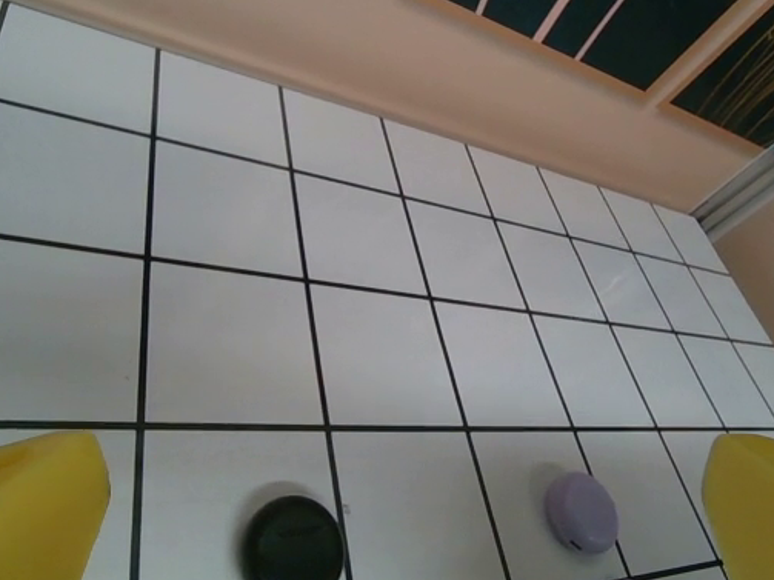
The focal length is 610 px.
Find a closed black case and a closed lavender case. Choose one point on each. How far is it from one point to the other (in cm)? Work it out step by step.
Closed black case: at (294, 548), depth: about 27.7 cm
Closed lavender case: at (583, 511), depth: about 37.5 cm
Offset in the image plane: about 16.5 cm
Depth offset = 37.5 - 27.7 = 9.8 cm
Distance = sqrt(offset in the image plane^2 + depth offset^2) = sqrt(16.5^2 + 9.8^2) = 19.2 cm
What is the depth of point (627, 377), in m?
0.516
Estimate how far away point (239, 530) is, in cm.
28.4
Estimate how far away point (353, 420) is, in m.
0.352
